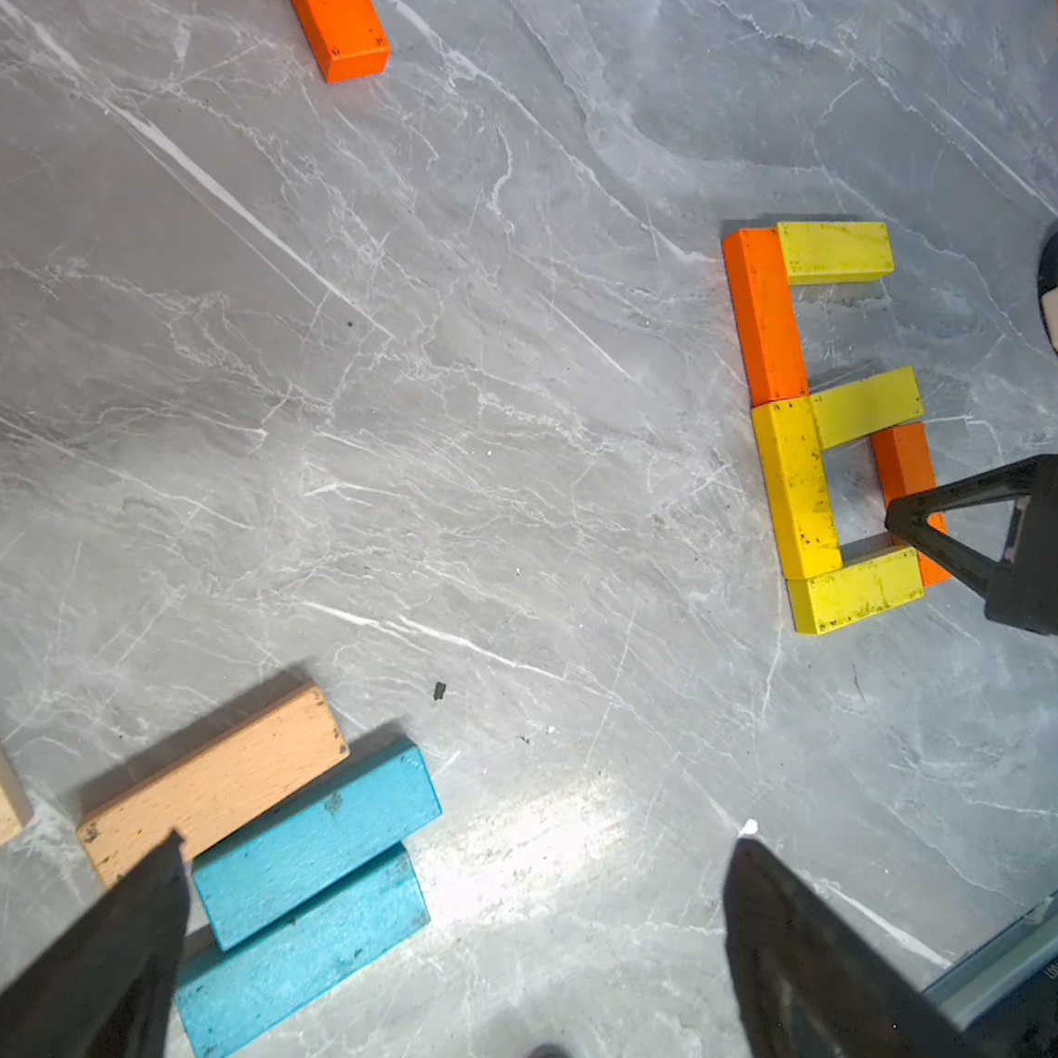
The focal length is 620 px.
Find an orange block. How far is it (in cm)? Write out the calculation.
Position in the image: (753, 246)
Endpoints: (749, 229), (780, 399)
Apparent size = √((780 − 749)² + (399 − 229)²) = 173 px
Real size ≈ 8.8 cm
Depth = focal length × real size ÷ apparent size = 620 × 8.8 ÷ 173 = 31.5 cm
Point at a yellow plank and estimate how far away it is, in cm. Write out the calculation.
Position in the image: (790, 453)
Endpoints: (780, 401), (814, 575)
Apparent size = √((814 − 780)² + (575 − 401)²) = 177 px
Real size ≈ 9.0 cm
Depth = focal length × real size ÷ apparent size = 620 × 9.0 ÷ 177 = 31.5 cm
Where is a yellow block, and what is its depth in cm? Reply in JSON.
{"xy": [827, 249], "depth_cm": 35.5}
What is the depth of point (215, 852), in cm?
22.0
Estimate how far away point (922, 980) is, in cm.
35.5
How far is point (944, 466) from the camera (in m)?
0.40
